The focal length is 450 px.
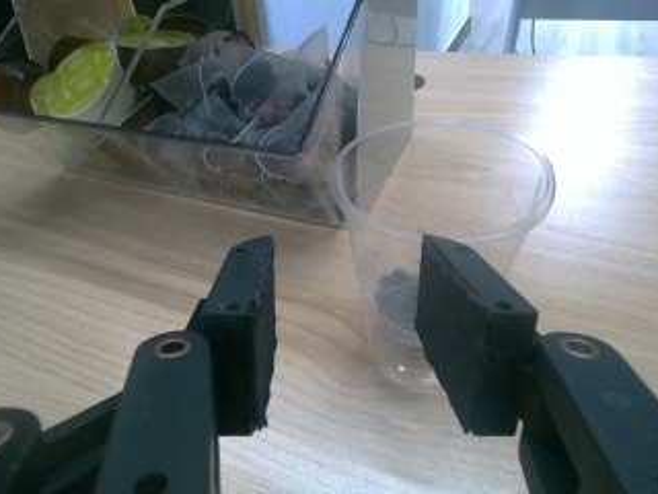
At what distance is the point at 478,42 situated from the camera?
7.190 ft

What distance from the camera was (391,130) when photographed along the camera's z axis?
169 mm

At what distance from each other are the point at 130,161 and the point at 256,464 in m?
0.207

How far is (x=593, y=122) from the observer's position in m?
0.342

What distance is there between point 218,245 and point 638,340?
220 millimetres

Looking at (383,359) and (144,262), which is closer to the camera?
(383,359)

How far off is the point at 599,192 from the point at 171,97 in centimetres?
27.1

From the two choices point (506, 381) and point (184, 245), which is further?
point (184, 245)

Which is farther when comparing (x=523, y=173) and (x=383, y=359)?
(x=383, y=359)

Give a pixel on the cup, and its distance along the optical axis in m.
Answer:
(461, 194), 0.178 m

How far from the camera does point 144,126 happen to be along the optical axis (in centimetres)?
27.3

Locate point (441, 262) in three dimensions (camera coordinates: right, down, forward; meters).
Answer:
(0.023, 0.003, 0.094)

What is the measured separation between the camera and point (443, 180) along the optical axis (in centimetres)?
18.0

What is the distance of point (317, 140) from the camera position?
215 millimetres

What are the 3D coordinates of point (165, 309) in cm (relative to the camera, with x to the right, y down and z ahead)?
(-8.9, 3.4, 23.8)

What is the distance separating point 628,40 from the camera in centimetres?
202.2

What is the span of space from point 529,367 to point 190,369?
0.054m

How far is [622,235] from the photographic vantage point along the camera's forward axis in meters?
0.250
